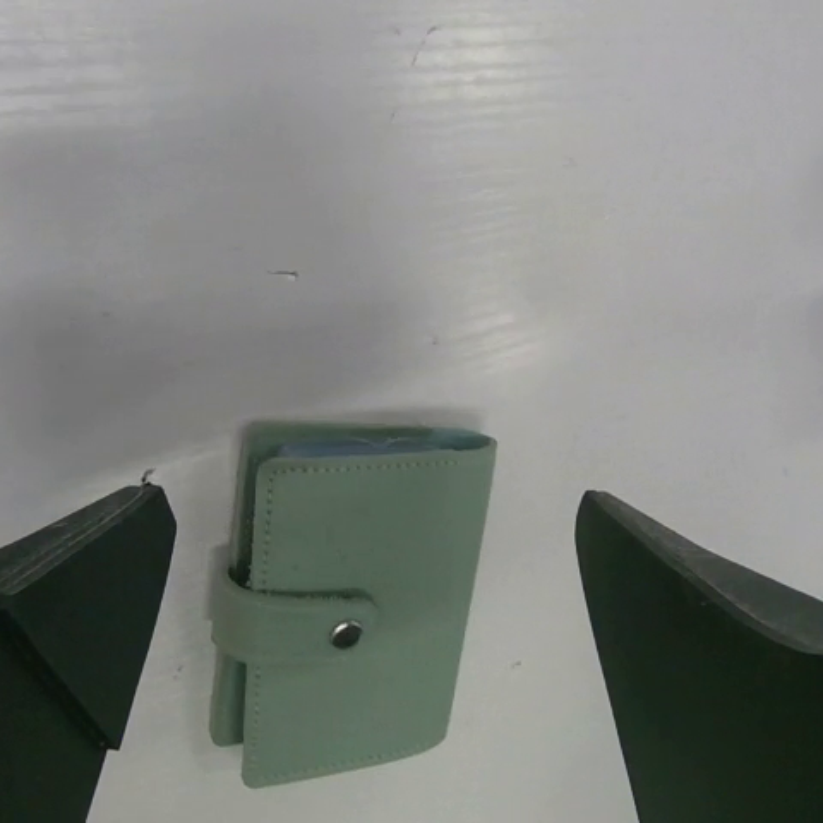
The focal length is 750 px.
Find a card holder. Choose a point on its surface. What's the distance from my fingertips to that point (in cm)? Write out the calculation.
Where the fingertips would meet: pixel (370, 503), depth ≈ 14.9 cm
Card holder: pixel (345, 583), depth ≈ 21.2 cm
Ahead = object depth − fingertip depth = 21.2 − 14.9 = 6.3 cm
Right of the fingertips ≈ -0.9 cm
Down from the fingertips ≈ 3.0 cm
Total distance = √(ahead² + right² + down²) = √(6.3² + (-0.9)² + 3.0²) = 7.0 cm
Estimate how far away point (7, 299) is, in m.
0.169
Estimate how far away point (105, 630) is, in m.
0.117
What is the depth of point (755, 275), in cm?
27.3
